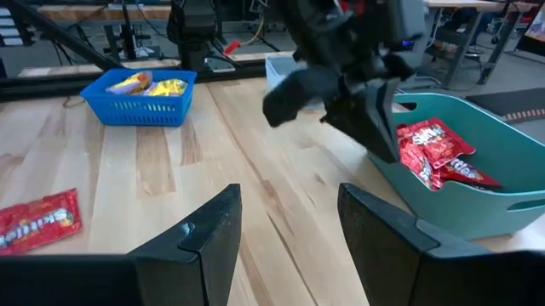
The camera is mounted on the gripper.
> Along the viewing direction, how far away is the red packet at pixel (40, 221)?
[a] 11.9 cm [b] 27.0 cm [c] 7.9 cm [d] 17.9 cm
b
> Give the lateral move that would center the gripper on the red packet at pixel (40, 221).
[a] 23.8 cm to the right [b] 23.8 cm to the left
b
